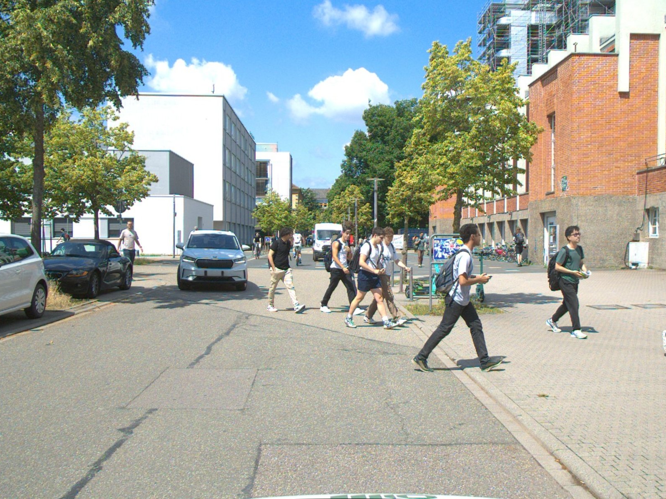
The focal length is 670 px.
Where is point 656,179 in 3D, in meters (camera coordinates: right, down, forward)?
(13.38, -2.76, 27.53)

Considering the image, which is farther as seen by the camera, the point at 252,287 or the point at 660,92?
the point at 660,92

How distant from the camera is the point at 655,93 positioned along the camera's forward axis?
2907 centimetres

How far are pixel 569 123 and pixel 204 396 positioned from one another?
86.7 ft

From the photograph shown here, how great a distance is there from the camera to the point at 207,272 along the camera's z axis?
59.6 ft

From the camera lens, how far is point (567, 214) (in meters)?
29.6

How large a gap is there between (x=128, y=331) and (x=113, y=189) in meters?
23.0

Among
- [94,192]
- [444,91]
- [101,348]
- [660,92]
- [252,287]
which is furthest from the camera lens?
[94,192]

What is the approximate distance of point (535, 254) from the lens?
1338 inches

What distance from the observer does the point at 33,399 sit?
647cm

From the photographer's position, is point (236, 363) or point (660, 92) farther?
point (660, 92)

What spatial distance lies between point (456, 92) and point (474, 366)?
7.76m

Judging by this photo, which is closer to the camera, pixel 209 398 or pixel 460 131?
pixel 209 398

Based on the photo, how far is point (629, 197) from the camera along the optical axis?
2914 cm

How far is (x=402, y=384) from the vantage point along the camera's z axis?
24.3 ft

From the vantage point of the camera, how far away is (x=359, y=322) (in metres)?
13.0

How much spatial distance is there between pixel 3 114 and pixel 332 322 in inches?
289

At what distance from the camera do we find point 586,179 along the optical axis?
95.4 ft

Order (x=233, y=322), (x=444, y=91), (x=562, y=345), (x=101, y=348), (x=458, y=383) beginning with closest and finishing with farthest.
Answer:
1. (x=458, y=383)
2. (x=101, y=348)
3. (x=562, y=345)
4. (x=233, y=322)
5. (x=444, y=91)

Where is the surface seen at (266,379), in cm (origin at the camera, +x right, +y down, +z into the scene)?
(-75, 140, 762)

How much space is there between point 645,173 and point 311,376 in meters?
25.0

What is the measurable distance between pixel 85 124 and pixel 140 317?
21.9 m

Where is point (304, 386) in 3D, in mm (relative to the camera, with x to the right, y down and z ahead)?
(-303, 1414, 7309)
